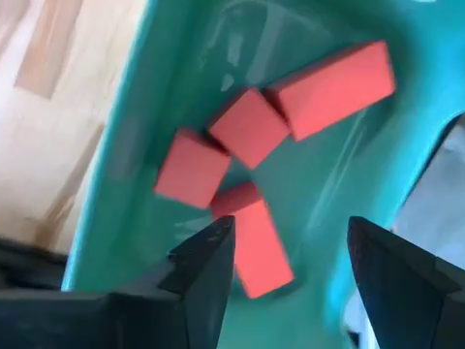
Counting only the direction the gripper points, the teal-green tray near [441, 88] is ahead of the jaw tips by 0.072 m.
Measured against the claw, the teal-green tray near [441, 88] lies right.
